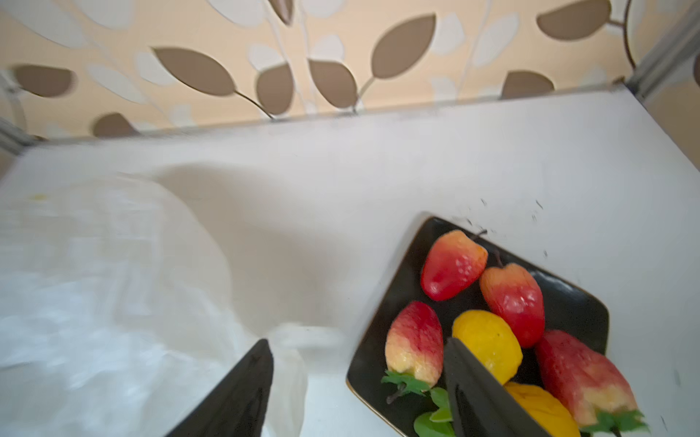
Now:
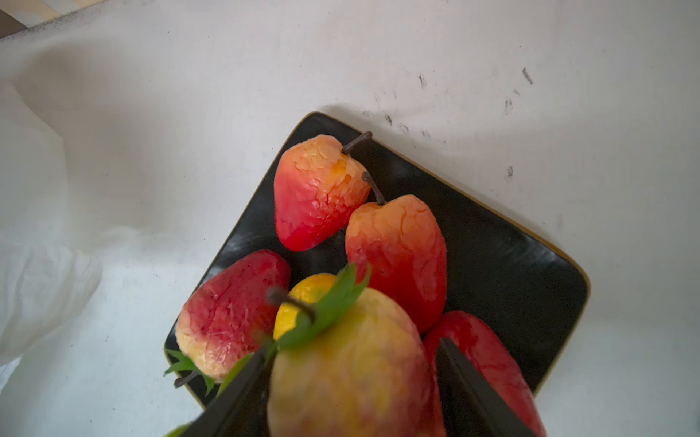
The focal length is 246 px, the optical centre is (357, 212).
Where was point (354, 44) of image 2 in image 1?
[436, 178]
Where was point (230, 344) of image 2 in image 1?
[437, 355]
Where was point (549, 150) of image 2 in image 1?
[561, 242]
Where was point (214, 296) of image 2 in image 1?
[415, 327]
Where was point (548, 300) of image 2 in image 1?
[592, 318]
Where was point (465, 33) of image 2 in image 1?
[500, 179]
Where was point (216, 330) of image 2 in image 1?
[426, 347]
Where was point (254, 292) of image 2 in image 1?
[433, 325]
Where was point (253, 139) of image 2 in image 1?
[378, 229]
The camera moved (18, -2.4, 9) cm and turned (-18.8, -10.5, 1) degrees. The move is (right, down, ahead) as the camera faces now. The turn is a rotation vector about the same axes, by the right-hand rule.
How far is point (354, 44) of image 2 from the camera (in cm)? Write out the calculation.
In image 1: (436, 178)
Lens distortion: small, but non-square pixels can throw off triangulation
Depth by eye: about 21.1 cm
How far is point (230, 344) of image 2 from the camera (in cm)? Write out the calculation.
In image 1: (437, 355)
Lens distortion: small, but non-square pixels can throw off triangulation
Depth by eye: about 13.3 cm
